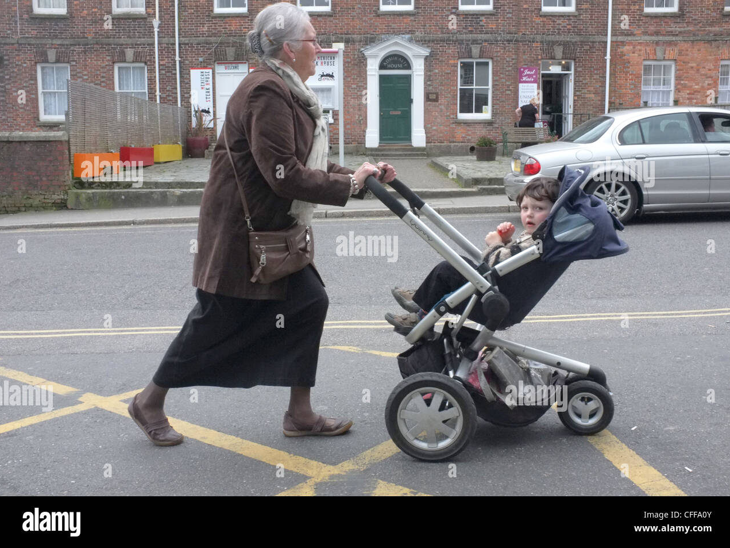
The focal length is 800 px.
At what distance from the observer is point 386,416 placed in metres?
3.74

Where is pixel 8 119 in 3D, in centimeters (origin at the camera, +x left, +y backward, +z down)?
(1159, -2592, -502)

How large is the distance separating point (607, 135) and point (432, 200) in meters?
4.61

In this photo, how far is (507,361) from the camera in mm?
3942

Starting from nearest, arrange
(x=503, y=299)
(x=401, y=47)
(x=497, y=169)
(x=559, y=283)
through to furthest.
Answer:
(x=503, y=299), (x=559, y=283), (x=497, y=169), (x=401, y=47)

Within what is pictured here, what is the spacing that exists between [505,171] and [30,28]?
16679 millimetres

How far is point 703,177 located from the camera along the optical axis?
38.4 ft

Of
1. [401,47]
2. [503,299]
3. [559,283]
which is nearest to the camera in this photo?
[503,299]

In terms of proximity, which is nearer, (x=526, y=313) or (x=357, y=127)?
(x=526, y=313)

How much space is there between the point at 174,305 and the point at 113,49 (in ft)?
67.7

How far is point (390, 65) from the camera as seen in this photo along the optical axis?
82.5 feet

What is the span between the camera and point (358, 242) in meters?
11.0

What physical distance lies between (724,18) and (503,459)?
25782mm

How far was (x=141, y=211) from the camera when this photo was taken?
15.4 metres

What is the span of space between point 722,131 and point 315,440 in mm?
10107

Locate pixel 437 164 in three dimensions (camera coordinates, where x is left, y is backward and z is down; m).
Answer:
(-1.94, -21.21, -2.92)

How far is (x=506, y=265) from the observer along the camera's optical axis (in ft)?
12.3

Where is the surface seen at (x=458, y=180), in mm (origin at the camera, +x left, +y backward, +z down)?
(-2066, -17682, -2066)

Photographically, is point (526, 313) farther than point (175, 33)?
No

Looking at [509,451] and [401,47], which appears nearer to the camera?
[509,451]

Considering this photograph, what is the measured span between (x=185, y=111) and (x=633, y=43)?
14.5 m

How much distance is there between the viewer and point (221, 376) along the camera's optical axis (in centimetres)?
390

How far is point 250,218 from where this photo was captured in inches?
145
